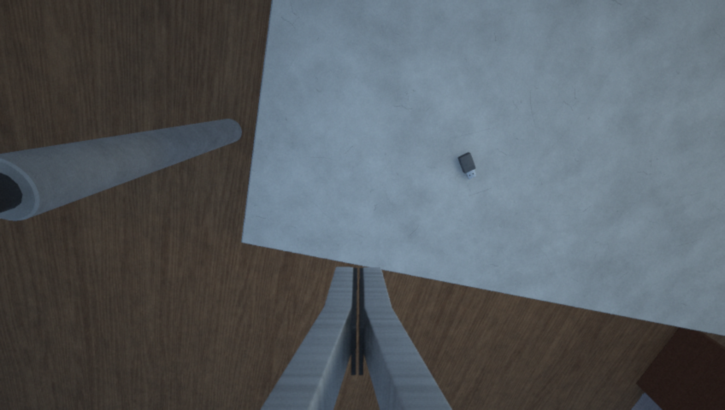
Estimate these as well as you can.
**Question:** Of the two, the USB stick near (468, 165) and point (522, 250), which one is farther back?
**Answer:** Point (522, 250) is the farther one.

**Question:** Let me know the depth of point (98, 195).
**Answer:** It's 118.8 centimeters away.

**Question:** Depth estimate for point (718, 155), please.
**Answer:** The camera is 43.4 centimeters from point (718, 155).

